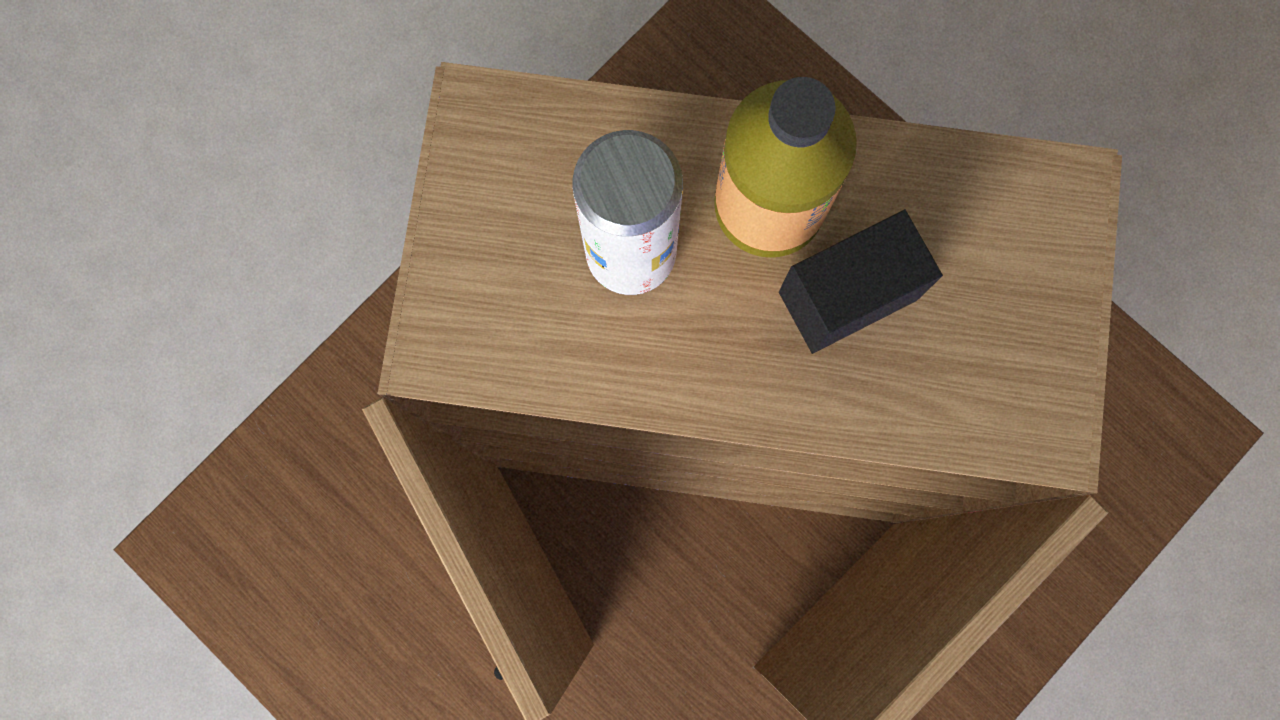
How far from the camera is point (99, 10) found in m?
2.30

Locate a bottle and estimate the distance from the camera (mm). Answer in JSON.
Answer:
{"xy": [783, 166], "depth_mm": 572}

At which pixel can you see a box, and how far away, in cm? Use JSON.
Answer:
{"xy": [859, 281], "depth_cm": 62.3}

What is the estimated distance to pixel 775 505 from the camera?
120.0cm

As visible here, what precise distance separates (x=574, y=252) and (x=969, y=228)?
0.766 feet

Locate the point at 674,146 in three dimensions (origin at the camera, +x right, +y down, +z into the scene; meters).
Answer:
(0.021, -0.128, 0.703)

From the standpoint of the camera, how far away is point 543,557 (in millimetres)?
1156

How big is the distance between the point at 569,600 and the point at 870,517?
1.040 ft

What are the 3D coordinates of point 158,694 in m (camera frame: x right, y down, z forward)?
(-0.853, 0.592, 2.082)

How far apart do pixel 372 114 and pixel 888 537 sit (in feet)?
4.89

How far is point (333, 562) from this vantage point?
47.18 inches

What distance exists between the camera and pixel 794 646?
1.07 metres

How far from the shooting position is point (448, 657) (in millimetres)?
1182

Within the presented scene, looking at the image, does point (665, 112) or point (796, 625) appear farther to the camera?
point (796, 625)

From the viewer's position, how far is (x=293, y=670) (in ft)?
3.87

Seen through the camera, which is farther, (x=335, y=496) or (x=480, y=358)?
(x=335, y=496)

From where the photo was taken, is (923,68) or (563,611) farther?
(923,68)

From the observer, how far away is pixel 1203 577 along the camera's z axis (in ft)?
6.91

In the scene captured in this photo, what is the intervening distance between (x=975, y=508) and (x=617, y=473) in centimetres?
32.8
